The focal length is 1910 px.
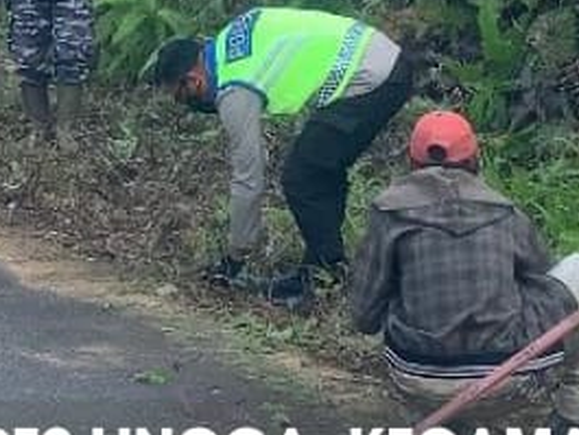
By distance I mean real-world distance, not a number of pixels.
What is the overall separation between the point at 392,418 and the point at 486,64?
3039 millimetres

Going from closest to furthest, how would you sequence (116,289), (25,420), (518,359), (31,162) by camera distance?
(518,359) → (25,420) → (116,289) → (31,162)

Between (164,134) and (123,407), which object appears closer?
(123,407)

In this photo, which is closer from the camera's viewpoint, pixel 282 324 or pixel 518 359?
pixel 518 359

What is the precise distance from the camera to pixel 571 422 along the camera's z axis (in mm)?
6119

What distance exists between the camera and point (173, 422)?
637 centimetres

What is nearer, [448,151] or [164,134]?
[448,151]

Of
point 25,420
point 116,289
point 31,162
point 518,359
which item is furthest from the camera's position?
point 31,162

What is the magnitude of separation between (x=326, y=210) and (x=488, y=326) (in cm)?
188

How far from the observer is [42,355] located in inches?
277

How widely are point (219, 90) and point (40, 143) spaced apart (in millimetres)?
2965

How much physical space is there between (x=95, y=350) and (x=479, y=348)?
1.89 m

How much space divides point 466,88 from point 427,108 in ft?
0.70

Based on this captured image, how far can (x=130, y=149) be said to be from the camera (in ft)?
31.6

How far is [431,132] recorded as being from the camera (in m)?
5.97

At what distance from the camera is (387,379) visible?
6.76 meters

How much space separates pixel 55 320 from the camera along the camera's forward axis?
7474mm

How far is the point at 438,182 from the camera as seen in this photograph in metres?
5.87

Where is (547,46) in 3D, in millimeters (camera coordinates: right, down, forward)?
(1185, -783, 8721)

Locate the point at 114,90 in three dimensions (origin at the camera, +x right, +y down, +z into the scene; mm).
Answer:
(-992, -720, 10819)

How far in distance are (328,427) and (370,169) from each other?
2617 millimetres

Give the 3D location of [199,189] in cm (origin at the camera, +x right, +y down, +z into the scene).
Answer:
(-43, -14, 908)

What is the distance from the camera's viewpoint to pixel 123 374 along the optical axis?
270 inches
